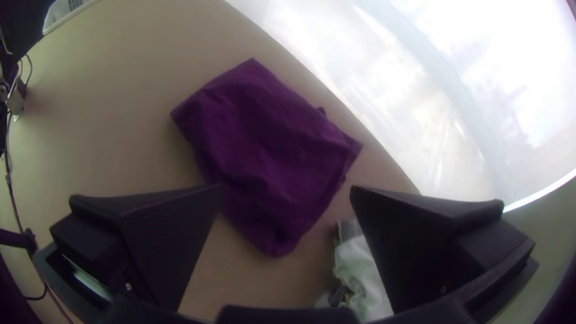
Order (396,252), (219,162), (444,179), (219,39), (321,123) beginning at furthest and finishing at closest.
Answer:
(444,179)
(219,39)
(321,123)
(219,162)
(396,252)

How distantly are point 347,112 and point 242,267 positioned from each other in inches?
14.82

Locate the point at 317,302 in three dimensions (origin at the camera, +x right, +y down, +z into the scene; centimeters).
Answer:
(4.6, 26.2, 24.8)

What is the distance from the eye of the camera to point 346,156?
30.8 cm

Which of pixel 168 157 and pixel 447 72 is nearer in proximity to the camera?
pixel 168 157

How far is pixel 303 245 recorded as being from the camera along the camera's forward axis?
0.968ft

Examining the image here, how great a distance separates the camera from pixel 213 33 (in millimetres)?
418

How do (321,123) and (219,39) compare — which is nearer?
(321,123)

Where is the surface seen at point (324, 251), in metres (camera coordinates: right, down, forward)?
(0.060, 0.188, 0.301)

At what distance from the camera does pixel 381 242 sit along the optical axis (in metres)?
0.073

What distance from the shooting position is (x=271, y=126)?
0.983ft

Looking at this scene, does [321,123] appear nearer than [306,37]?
Yes

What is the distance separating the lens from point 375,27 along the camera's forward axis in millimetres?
502

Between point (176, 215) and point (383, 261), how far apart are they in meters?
0.085

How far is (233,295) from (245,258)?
0.063m

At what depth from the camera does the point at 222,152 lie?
0.260m

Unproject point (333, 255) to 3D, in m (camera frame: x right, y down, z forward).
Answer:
(0.077, 0.199, 0.303)

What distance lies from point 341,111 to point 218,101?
0.901ft

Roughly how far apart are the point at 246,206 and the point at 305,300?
18.9cm

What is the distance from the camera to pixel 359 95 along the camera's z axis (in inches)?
26.26

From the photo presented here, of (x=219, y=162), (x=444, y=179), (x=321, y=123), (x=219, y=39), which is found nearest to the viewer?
(x=219, y=162)

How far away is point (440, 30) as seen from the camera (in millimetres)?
371

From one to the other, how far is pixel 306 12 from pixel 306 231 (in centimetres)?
66.6
